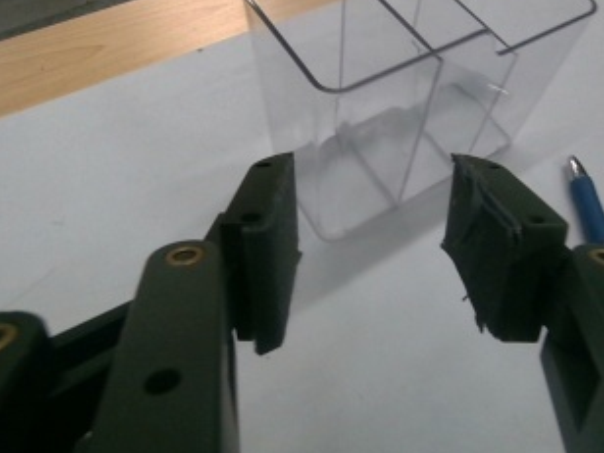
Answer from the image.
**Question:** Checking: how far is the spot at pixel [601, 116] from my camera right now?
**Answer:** 237mm

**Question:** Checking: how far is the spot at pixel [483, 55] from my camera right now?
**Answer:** 143mm

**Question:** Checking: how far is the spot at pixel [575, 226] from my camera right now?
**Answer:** 205mm

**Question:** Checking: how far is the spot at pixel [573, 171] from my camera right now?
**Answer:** 217mm

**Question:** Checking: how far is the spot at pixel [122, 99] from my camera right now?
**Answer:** 261mm

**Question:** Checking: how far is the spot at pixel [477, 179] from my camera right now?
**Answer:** 94mm

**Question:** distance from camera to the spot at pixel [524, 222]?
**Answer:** 76mm

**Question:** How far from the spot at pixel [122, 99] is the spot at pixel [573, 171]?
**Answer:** 260mm

